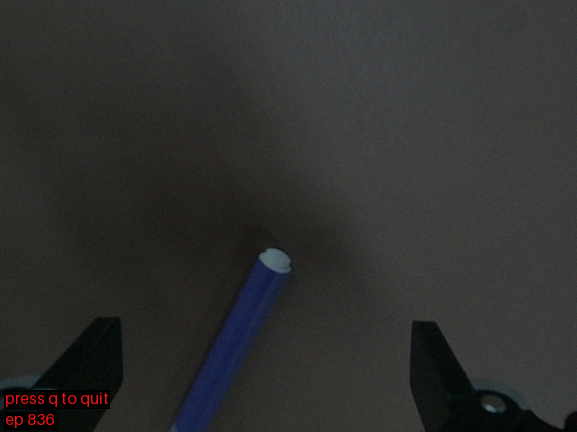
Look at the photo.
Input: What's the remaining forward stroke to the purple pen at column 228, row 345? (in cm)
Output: It's 5.0 centimeters.
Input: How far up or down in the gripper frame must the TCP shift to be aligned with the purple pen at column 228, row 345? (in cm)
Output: Estimate: 3.0 centimeters down.
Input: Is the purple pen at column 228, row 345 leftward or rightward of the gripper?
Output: Left, no doubt.
